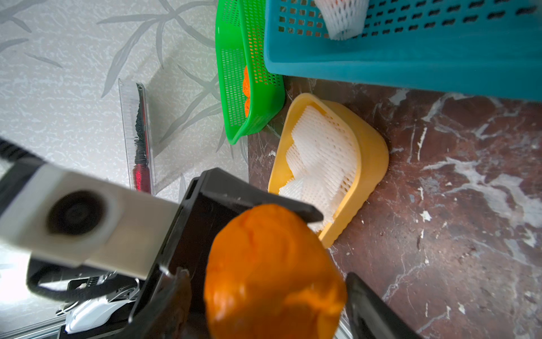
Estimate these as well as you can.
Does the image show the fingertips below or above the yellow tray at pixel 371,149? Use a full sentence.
The fingertips appear below the yellow tray at pixel 371,149 in the image.
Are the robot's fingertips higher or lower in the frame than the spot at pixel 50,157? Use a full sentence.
The robot's fingertips are lower in the frame.
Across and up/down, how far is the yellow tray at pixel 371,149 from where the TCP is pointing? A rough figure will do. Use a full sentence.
Before approaching the yellow tray, the arm must first move 11 cm to the right and 2 cm up.
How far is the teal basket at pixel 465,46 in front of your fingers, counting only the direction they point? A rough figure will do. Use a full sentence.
Along the tool axis, the teal basket at pixel 465,46 sits beyond the tool tip by 13 cm.
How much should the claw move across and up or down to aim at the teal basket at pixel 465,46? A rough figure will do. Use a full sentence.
Getting the TCP in line with the teal basket at pixel 465,46 takes 17 cm to the right and 10 cm up.
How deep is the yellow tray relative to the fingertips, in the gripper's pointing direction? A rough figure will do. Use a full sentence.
Along the tool axis, the yellow tray sits beyond the tool tip by 13 cm.
